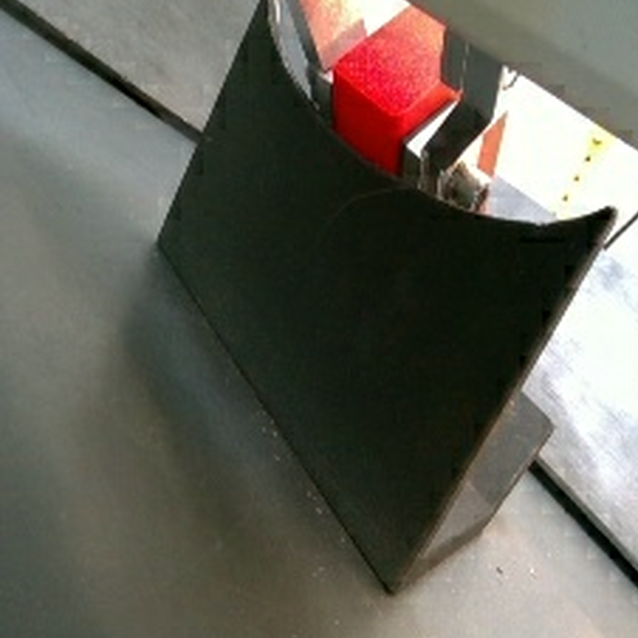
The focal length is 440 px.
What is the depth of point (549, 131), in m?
0.549
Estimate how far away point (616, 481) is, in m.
0.283
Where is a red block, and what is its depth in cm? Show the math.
Location: (388, 86)
Edges: (351, 51), (433, 114)
Apparent size = √((433 − 351)² + (114 − 51)²) = 103 px
Real size ≈ 2.8 cm
Distance = focal length × real size ÷ apparent size = 440 × 2.8 ÷ 103 = 12.0 cm
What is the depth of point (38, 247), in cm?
10.3
